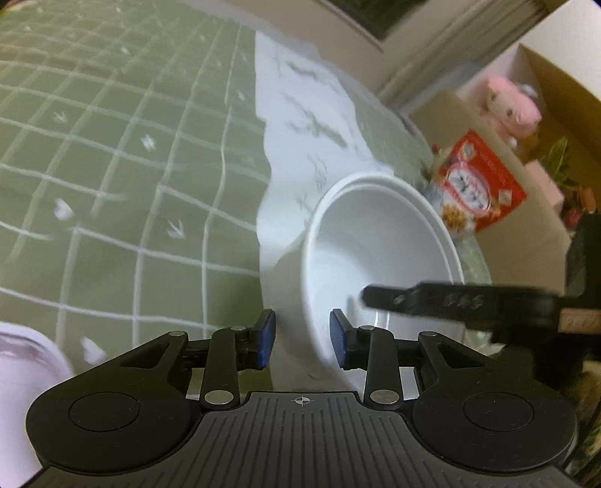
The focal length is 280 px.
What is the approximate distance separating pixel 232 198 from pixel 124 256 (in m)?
0.11

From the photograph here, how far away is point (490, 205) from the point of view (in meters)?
0.56

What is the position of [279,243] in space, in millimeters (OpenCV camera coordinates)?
(-19, -3, 262)

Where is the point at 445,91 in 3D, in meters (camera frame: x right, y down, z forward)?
(0.749, -0.801, 1.151)

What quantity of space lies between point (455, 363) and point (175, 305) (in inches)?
6.47

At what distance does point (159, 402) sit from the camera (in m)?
0.05

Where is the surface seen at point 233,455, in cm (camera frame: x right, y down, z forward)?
(-1.3, 4.0, 4.2)

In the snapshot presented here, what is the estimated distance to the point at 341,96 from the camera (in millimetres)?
677

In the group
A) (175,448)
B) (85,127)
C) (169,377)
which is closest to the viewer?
(175,448)

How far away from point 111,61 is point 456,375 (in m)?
0.42

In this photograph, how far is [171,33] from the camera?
35.7 centimetres

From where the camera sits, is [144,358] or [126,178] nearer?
[144,358]

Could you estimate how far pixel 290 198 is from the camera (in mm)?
299

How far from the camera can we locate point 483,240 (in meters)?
0.81

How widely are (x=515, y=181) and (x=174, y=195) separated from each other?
2.236 feet

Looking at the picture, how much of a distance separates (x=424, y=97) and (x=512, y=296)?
208.1 centimetres

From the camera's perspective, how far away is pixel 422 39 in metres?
1.55

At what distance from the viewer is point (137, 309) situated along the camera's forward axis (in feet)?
0.50

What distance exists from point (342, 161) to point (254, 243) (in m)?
0.22

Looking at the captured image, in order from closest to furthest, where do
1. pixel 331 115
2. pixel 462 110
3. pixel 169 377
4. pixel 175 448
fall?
pixel 175 448, pixel 169 377, pixel 331 115, pixel 462 110

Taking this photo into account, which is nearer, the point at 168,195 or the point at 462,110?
the point at 168,195

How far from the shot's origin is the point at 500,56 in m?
0.94

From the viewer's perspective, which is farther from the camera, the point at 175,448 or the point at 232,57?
the point at 232,57
